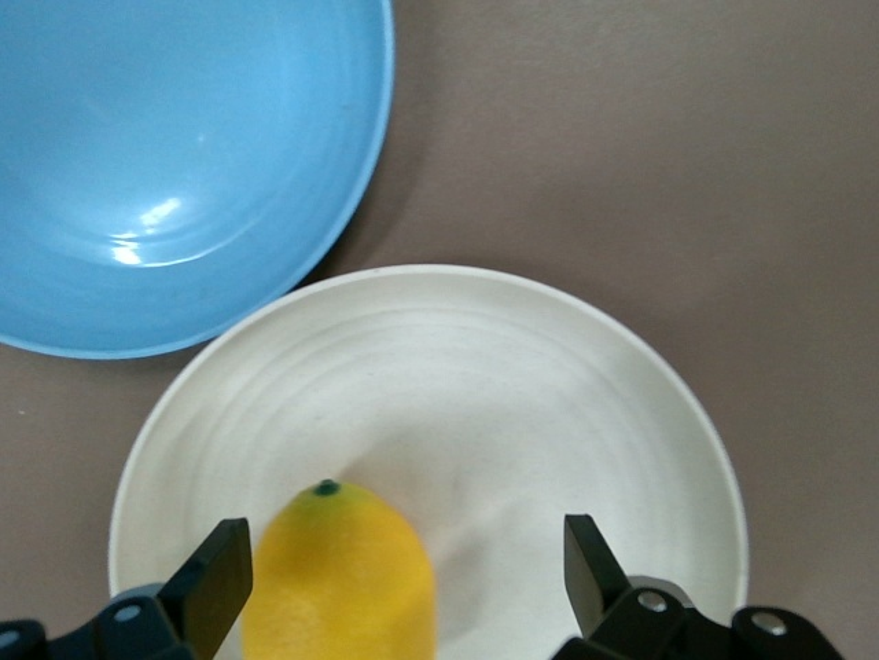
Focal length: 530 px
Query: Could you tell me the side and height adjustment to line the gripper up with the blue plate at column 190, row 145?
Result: left 0.080 m; up 0.123 m
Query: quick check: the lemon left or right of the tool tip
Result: left
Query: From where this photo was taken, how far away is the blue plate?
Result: 0.191 m
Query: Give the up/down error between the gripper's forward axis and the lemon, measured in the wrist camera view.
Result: down 0.012 m
